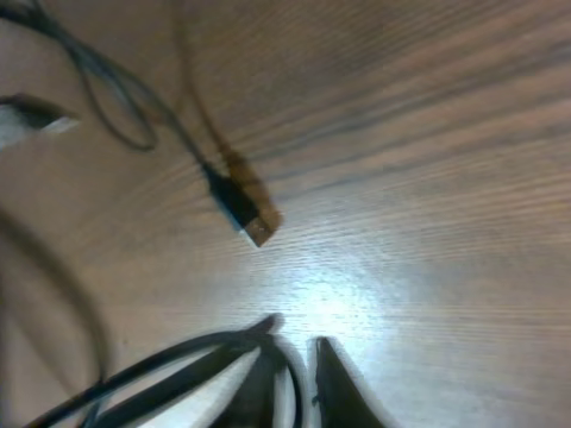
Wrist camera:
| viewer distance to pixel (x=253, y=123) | 17.4cm |
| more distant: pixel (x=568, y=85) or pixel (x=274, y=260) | Pixel (x=274, y=260) |
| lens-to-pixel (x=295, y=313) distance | 22.0cm |
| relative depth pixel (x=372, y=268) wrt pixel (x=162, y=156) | -5.6cm |
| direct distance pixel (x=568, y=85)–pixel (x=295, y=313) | 16.7cm |
